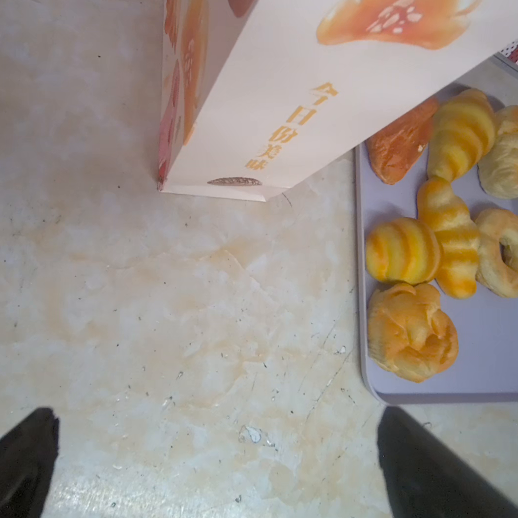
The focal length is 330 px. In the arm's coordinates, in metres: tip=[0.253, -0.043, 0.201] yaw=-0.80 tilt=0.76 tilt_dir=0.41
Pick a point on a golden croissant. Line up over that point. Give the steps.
Golden croissant: pixel (441, 208)
Spot straight below the gripper: (139, 361)
Gap right in the image: about 0.323 m
Gap up in the image: about 0.143 m
Image right, in the arm's axes = (cos(yaw), sin(yaw)) = (cos(-0.80), sin(-0.80)) = (0.697, -0.717)
Image up, in the arm's axes = (-sin(yaw), cos(yaw)) = (0.717, 0.697)
Move = gap right * image right + gap up * image up = 0.323 * (0.697, -0.717) + 0.143 * (0.717, 0.697) = (0.328, -0.132) m
Target = tip + move = (0.253, -0.043) + (0.328, -0.132) = (0.581, -0.175) m
Length of the move = sqrt(0.328^2 + (-0.132)^2) = 0.354 m
Already lined up (within 0.02 m)? 0.354 >= 0.02, so no
